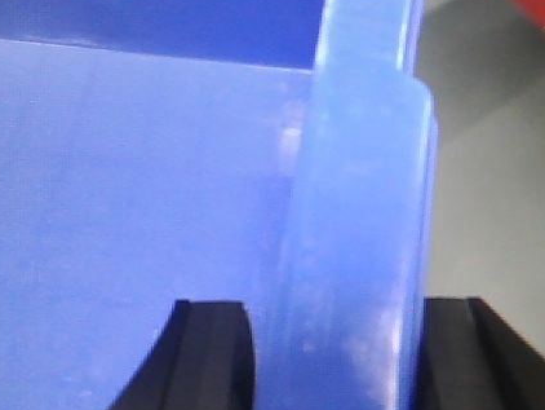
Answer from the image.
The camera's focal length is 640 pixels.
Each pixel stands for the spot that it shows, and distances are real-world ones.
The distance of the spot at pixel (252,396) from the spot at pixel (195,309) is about 1.6 cm.
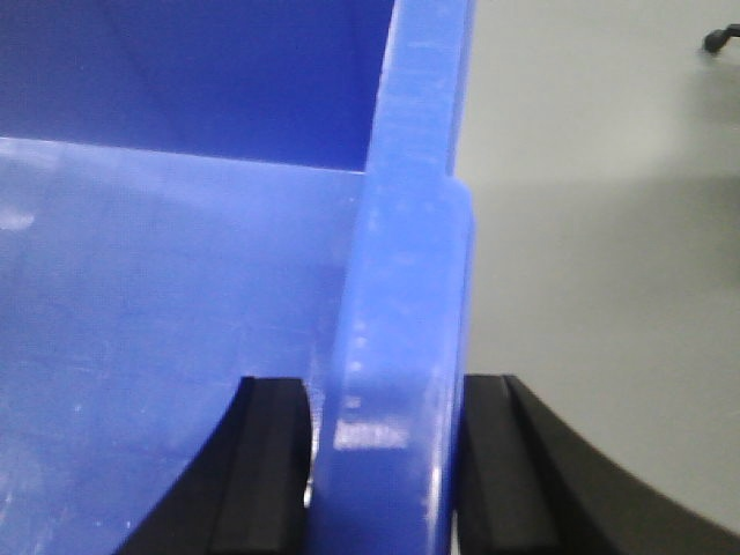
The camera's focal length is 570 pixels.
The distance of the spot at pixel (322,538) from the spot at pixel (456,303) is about 4.8 cm.
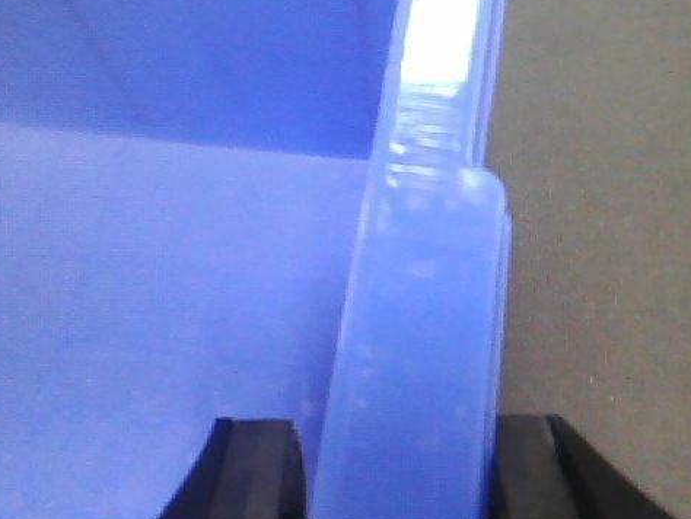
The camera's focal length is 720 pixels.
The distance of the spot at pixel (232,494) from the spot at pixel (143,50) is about 21.4 cm.
